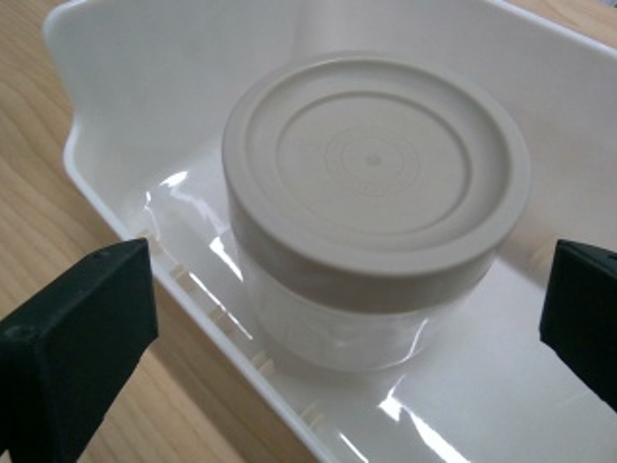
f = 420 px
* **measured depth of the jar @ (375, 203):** 0.105 m
